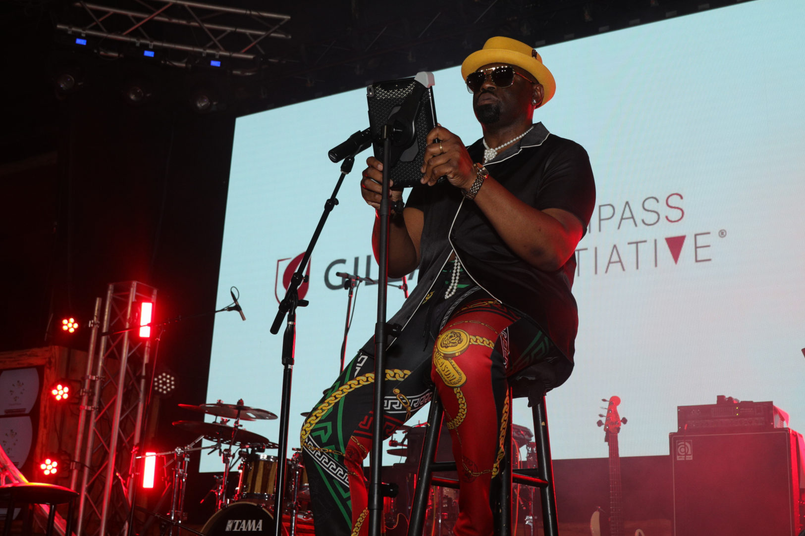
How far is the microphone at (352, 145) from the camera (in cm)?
179.8
